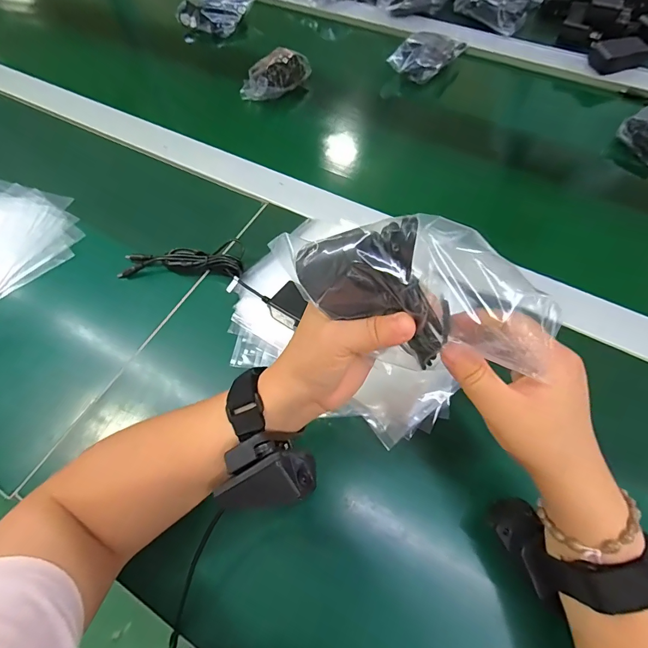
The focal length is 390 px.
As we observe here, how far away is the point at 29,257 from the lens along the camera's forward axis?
18.03 inches

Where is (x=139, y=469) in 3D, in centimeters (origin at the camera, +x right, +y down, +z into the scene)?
(-13.3, 10.5, 27.9)

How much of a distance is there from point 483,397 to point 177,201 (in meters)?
0.529

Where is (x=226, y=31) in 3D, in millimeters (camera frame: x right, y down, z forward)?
(-180, -538, 711)

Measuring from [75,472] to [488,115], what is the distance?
1317mm

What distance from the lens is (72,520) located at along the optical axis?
26.5 cm

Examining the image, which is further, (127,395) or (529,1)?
(529,1)

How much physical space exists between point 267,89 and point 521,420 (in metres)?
0.584

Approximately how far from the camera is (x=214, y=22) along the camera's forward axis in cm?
70.8

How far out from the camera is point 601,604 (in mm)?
212

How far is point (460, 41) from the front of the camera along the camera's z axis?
2.079 feet

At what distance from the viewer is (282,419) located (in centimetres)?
26.5

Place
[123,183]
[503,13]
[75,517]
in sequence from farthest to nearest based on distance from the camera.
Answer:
[503,13] → [123,183] → [75,517]

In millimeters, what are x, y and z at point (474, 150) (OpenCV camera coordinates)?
(482, -554, 1234)

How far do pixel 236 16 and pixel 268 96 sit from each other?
260 millimetres

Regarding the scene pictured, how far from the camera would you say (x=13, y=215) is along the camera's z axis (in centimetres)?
48.6

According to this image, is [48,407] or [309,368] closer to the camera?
[309,368]

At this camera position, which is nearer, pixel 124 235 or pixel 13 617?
pixel 13 617

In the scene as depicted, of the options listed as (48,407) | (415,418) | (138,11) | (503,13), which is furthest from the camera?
(138,11)

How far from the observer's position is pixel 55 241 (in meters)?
0.478

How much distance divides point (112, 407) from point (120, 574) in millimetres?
145

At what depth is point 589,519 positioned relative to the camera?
21.4cm

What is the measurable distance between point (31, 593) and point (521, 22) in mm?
943
